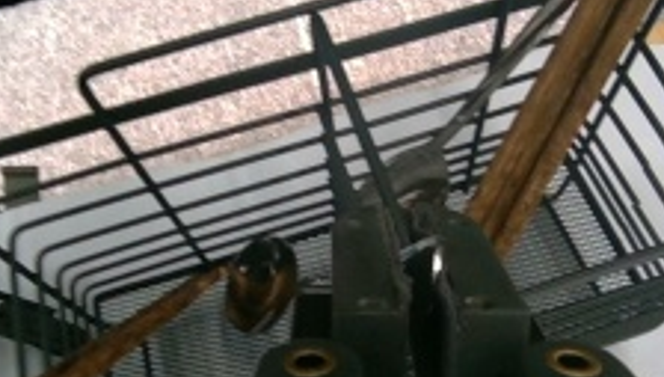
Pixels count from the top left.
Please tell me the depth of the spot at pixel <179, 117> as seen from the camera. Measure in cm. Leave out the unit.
112.8
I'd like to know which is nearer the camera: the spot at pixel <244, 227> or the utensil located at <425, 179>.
utensil located at <425, 179>
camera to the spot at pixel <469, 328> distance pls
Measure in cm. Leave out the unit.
7.5
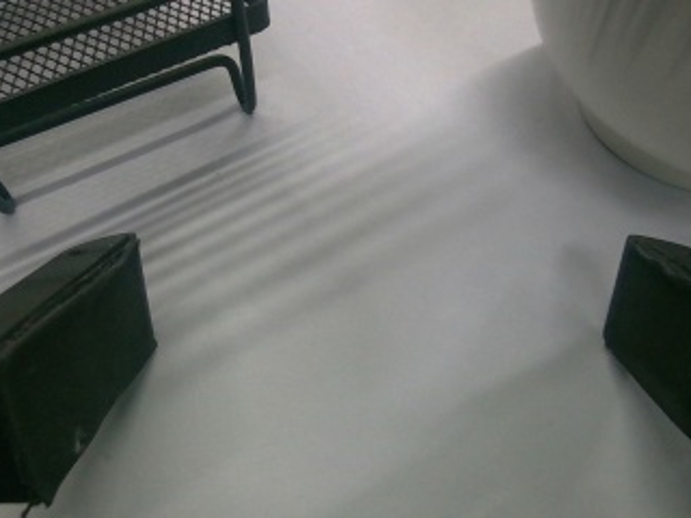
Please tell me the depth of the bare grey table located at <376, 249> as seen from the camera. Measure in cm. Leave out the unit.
10.8
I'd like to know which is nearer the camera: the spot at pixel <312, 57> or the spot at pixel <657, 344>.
spot at pixel <657, 344>
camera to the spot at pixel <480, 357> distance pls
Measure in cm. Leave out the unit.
9.6
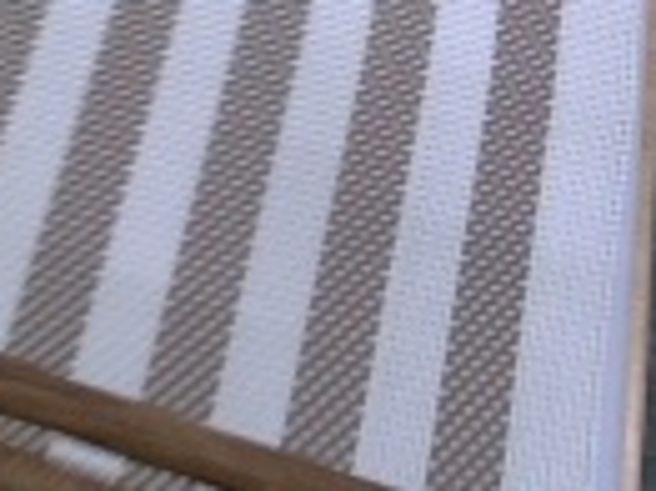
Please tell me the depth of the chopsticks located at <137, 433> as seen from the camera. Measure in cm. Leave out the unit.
12.7
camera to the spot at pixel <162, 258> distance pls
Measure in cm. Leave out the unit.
17.7
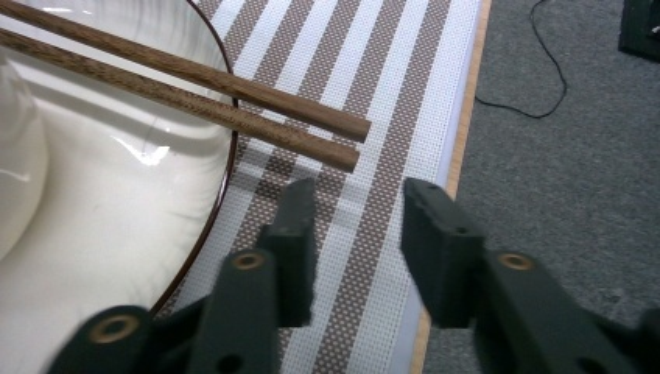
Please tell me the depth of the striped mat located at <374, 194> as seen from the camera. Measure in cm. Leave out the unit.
14.4
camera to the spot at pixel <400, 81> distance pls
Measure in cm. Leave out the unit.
16.3
